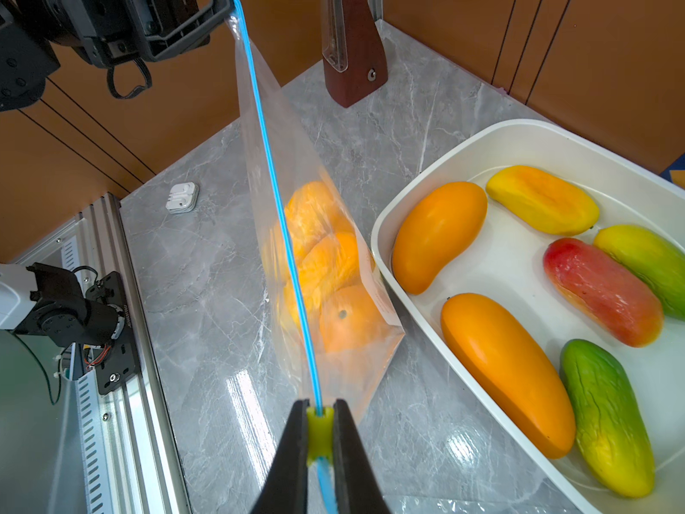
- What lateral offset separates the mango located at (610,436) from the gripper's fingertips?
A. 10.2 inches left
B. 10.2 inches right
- B.
